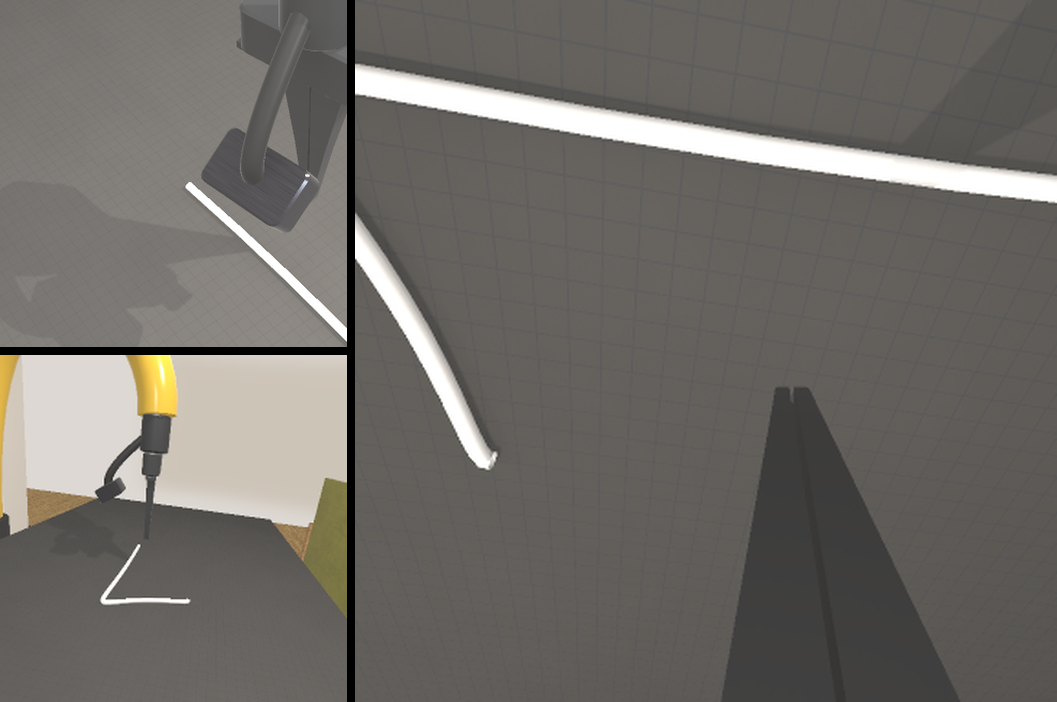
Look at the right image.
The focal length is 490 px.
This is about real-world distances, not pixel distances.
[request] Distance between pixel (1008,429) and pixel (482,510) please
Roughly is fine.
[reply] Approx. 208mm
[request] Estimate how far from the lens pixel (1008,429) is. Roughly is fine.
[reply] Approx. 168mm
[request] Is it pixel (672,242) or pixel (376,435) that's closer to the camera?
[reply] Pixel (672,242)
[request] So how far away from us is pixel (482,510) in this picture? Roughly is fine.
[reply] Approx. 212mm
